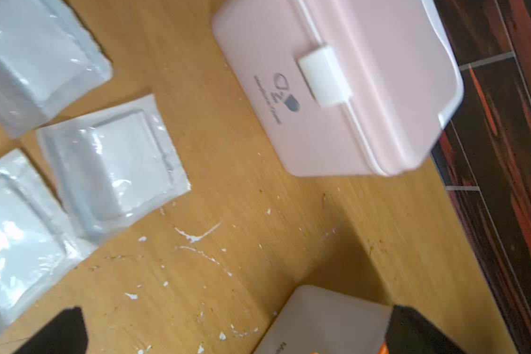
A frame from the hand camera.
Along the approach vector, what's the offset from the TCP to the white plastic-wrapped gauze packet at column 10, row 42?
That'd be 19.2 centimeters.
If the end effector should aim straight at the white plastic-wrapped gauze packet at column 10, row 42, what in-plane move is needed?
Move 17.1 centimeters to the left and 4.4 centimeters up to align with the white plastic-wrapped gauze packet at column 10, row 42.
